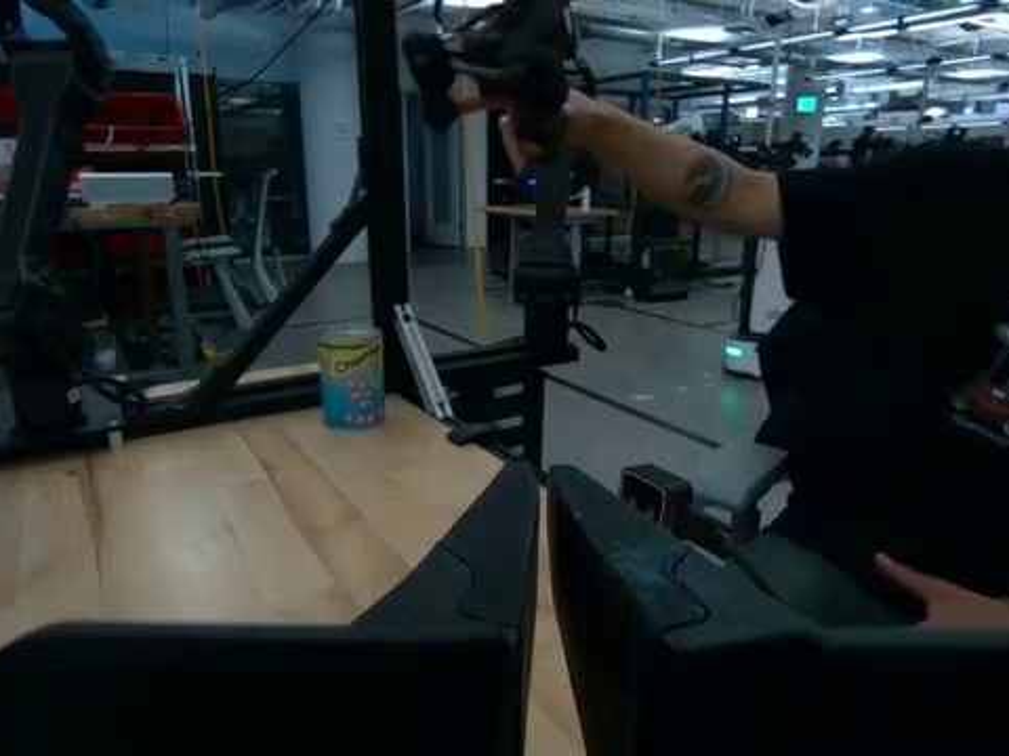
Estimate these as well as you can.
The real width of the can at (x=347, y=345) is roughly 6 centimetres.
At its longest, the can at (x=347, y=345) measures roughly 10 centimetres.
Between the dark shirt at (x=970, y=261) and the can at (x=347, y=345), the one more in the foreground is the dark shirt.
